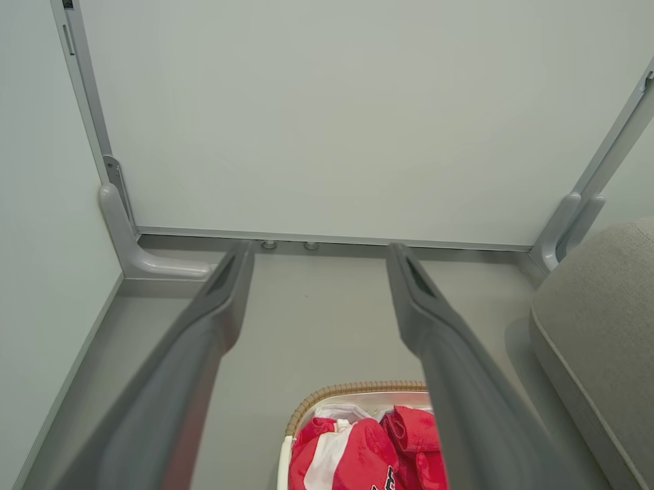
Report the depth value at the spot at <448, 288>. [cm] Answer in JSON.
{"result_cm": 79.5}
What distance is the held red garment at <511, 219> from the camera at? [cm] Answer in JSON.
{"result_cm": null}
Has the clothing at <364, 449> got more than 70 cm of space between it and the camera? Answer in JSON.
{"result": false}
